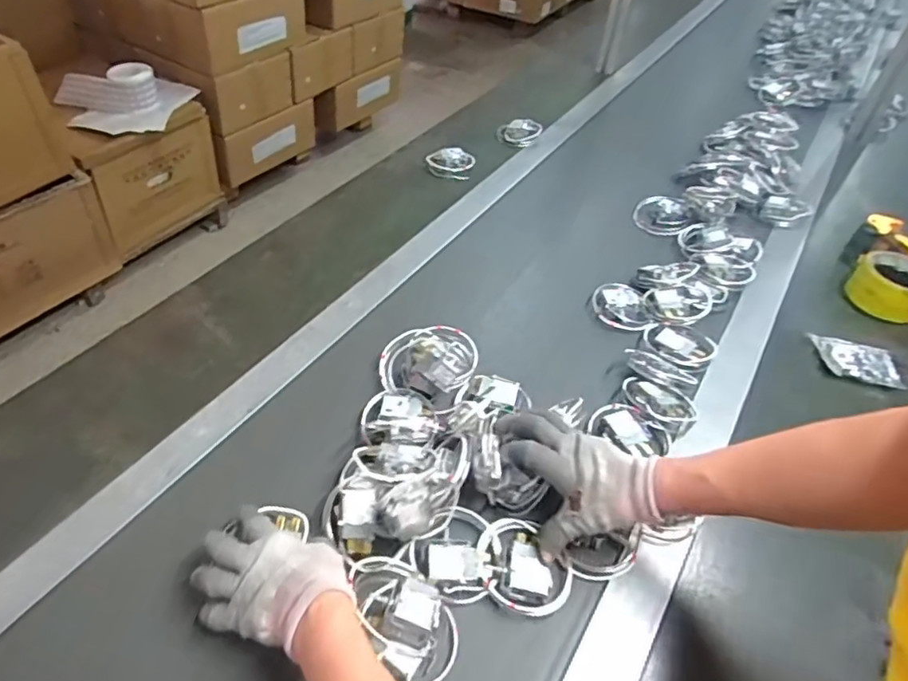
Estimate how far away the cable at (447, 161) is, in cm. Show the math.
Opposite edges: (424, 159), (474, 165)
Real size ≈ 9.1 cm
Size in pixels = √((474 - 424)² + (165 - 159)²) = 50 px
Focal length ≈ 600 px
Depth = focal length · real size / size in pixels = 600 · 9.1 / 50 = 109.2 cm
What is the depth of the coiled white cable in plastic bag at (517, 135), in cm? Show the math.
Opposite edges: (496, 132), (543, 132)
Real size ≈ 8.9 cm
Size in pixels = 543 - 496 = 47 px
Depth = focal length · real size / size in pixels = 600 · 8.9 / 47 = 113.6 cm
